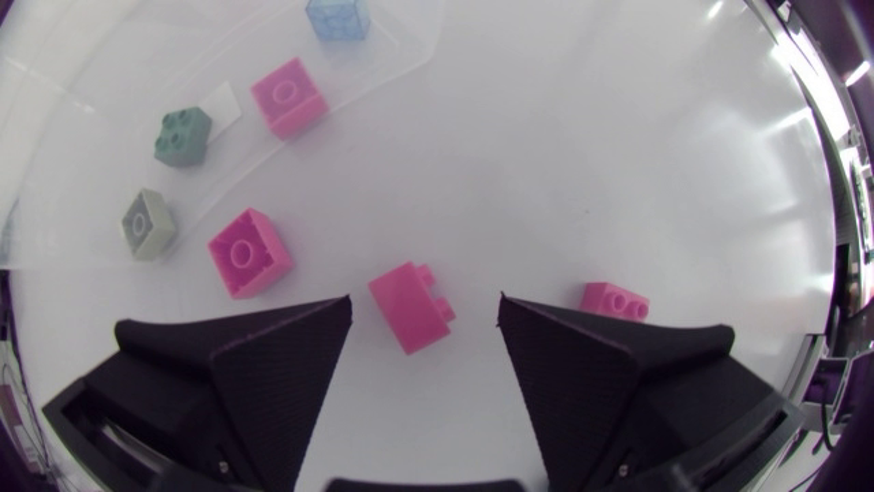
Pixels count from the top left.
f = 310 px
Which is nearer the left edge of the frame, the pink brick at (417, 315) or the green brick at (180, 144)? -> the green brick
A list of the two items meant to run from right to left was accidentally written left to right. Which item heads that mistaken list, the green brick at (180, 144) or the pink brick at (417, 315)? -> the green brick
